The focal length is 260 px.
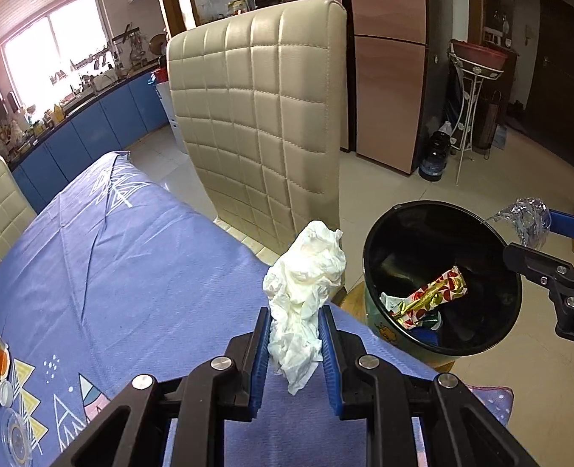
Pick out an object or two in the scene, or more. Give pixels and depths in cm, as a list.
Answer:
- crumpled white tissue (307, 285): 11.3 cm
- cream padded chair (261, 120): 34.9 cm
- blue-clothed worktop (133, 256): 24.8 cm

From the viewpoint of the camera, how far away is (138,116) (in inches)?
95.49

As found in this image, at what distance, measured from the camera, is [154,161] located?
2.119 meters

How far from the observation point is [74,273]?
0.814 feet

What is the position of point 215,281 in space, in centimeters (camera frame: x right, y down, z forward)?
(-6.0, 4.1, 21.3)

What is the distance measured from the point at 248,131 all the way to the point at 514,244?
379 millimetres

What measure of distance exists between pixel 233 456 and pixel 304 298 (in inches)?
4.75

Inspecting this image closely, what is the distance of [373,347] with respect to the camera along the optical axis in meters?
0.160

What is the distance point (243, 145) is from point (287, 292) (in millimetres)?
360

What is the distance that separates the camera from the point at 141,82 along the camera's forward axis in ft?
7.338

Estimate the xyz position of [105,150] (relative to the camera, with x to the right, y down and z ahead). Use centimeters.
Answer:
(-204.6, -96.6, 231.6)

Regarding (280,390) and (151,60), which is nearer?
(280,390)

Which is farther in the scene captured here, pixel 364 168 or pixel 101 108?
pixel 101 108

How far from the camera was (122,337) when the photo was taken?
0.185 m

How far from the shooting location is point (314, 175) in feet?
1.092

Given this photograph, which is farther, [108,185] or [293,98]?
[108,185]

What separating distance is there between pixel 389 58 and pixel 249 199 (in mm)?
1084

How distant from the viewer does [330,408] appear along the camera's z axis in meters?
0.134
